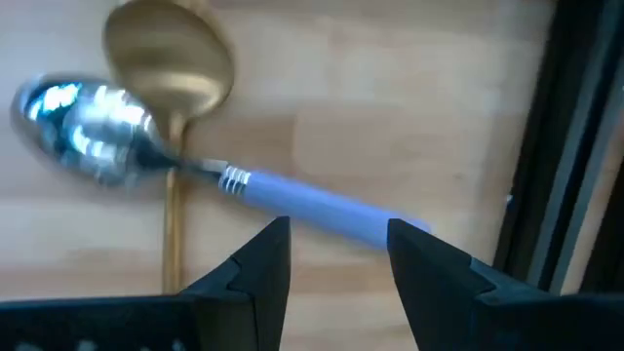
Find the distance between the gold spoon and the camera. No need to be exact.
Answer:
Maybe 106 millimeters.
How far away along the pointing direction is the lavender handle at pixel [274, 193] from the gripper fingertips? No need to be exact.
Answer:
About 19 millimeters, forward only.
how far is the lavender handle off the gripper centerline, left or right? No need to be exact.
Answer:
28 millimeters left or so.
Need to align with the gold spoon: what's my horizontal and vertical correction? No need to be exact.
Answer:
Move the gripper 62 millimeters left and 59 millimeters up.
